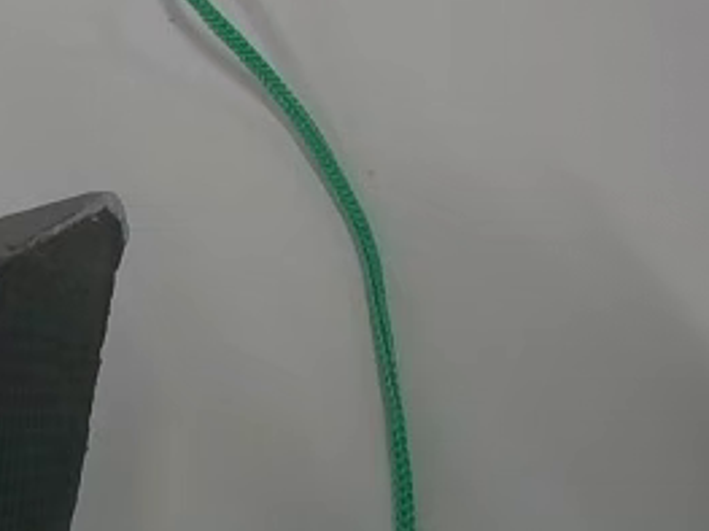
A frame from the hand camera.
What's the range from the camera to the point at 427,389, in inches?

Around 5.3 inches

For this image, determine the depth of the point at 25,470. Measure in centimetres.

Around 7.8 centimetres

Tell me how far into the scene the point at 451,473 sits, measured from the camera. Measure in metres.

Around 0.130 metres

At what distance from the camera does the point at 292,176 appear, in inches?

Around 5.9 inches

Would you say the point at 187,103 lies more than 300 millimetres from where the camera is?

No

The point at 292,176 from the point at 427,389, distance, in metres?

Around 0.037 metres

